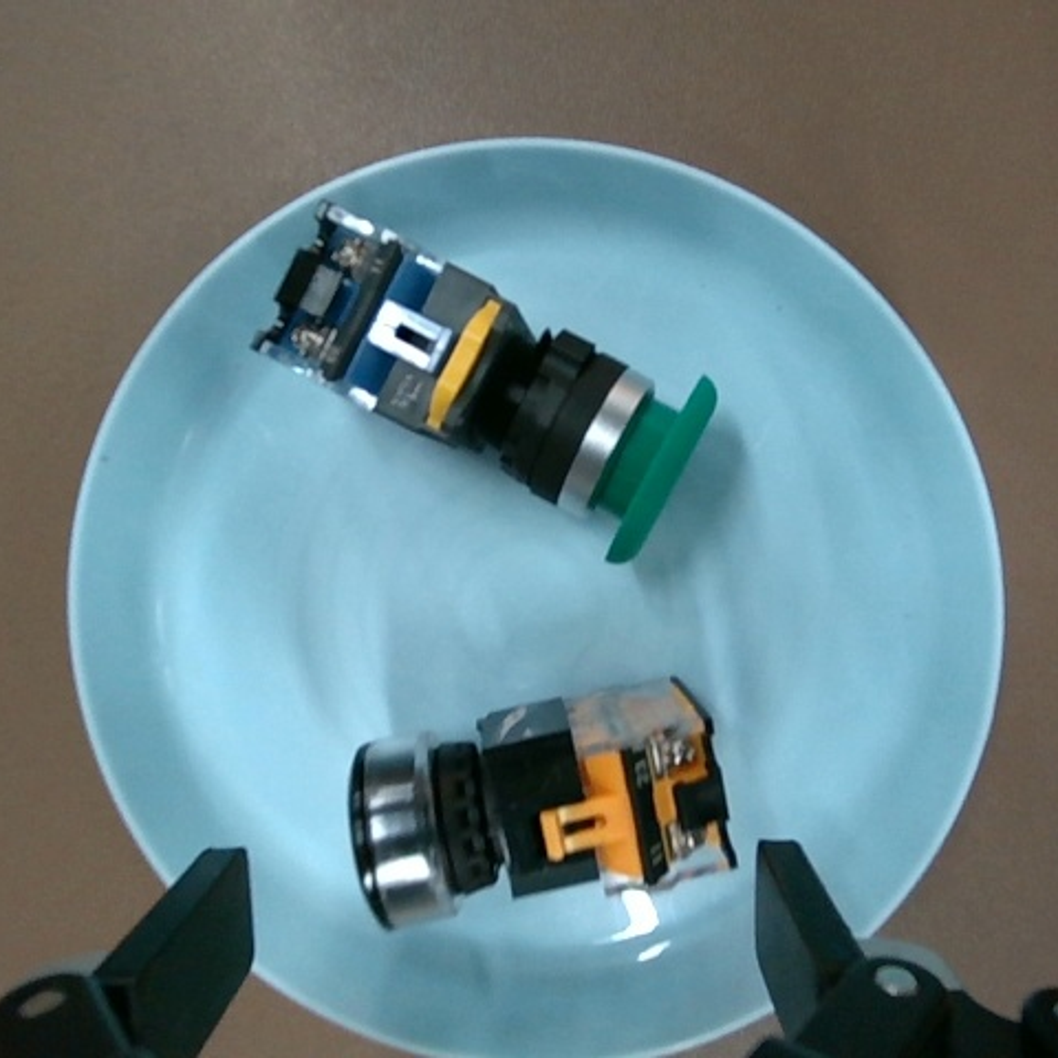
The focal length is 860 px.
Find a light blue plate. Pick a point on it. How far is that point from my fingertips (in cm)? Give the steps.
Where the fingertips would meet: pixel (508, 861), depth ≈ 16.4 cm
Light blue plate: pixel (307, 583), depth ≈ 18.7 cm
Ahead = object depth − fingertip depth = 18.7 − 16.4 = 2.3 cm
Right of the fingertips ≈ -4.5 cm
Down from the fingertips ≈ -5.2 cm
Straight-line distance = √(ahead² + right² + down²) = √(2.3² + (-4.5)² + (-5.2)²) = 7.3 cm
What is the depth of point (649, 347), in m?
0.176
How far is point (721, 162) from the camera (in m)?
0.176
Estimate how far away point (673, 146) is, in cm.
17.6
